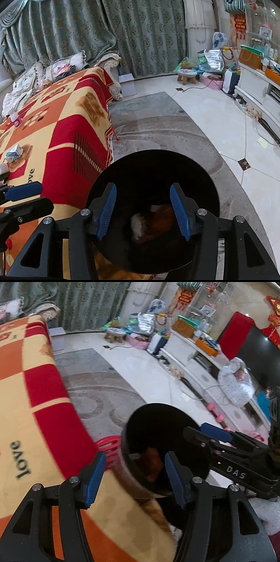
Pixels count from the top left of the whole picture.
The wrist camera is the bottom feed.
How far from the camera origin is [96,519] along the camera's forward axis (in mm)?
99

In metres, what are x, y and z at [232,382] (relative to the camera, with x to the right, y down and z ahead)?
(0.721, -0.308, 0.818)

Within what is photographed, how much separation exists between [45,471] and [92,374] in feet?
2.778

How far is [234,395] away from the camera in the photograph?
860 mm

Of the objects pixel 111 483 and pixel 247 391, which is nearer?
pixel 111 483

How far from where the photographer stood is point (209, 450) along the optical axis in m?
0.152

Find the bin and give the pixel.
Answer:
(158, 428)

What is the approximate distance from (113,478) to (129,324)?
166.5 centimetres

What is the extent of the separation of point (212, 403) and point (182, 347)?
23.01 inches

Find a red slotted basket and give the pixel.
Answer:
(109,448)

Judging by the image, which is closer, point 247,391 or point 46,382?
point 46,382

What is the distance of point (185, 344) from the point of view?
1.024 metres

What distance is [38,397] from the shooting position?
14.7 cm

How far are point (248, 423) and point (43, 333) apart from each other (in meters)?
1.420

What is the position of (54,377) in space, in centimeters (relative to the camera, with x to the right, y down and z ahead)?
(-14.2, -7.6, 17.9)

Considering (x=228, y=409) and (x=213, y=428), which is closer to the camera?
(x=213, y=428)

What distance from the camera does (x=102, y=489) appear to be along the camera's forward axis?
0.403ft

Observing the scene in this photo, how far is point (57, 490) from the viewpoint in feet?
0.210

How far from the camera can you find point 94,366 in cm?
89.4
